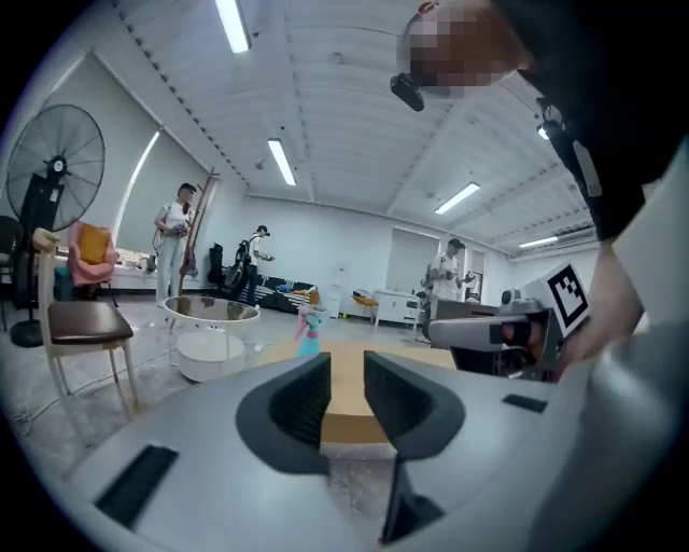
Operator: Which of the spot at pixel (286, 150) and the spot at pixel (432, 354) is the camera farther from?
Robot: the spot at pixel (286, 150)
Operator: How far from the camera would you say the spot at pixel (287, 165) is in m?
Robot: approx. 2.23 m
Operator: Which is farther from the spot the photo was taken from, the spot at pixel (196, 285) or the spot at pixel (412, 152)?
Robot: the spot at pixel (196, 285)
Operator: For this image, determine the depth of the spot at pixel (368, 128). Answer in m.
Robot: approx. 1.74 m
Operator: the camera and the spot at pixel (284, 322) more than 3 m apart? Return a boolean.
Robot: false
